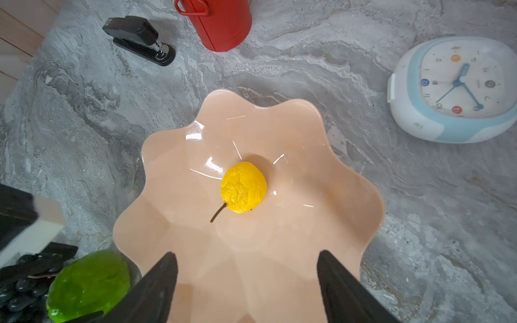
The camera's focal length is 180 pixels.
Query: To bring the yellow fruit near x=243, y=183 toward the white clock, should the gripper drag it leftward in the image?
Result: No
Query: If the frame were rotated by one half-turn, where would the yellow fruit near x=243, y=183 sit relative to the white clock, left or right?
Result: Right
